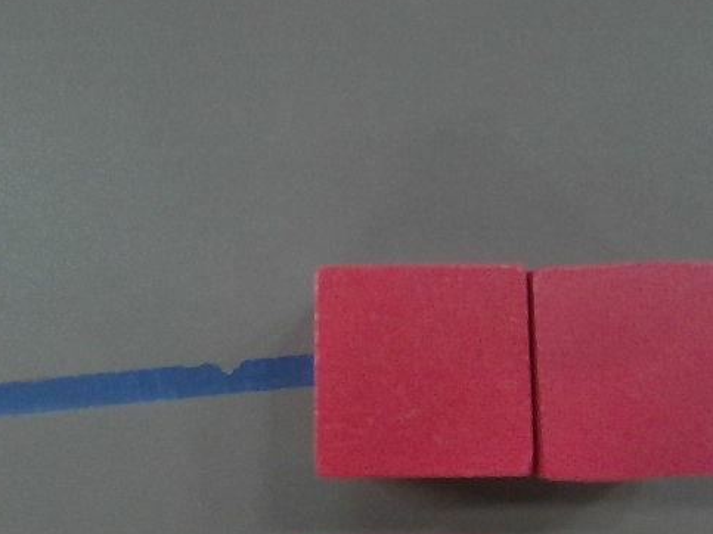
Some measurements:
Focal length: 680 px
Q1. Tell me the distance from the viewpoint to the spot at (285, 322).
A1. About 21.3 cm.

Q2. Report the depth value at the spot at (275, 22).
A2. About 22.9 cm.

Q3. Could you tell me how far apart the spot at (285, 322) and the spot at (275, 22) really are?
A3. About 9.9 cm.

Q4. i need the depth for the spot at (449, 90)
A4. About 22.5 cm.

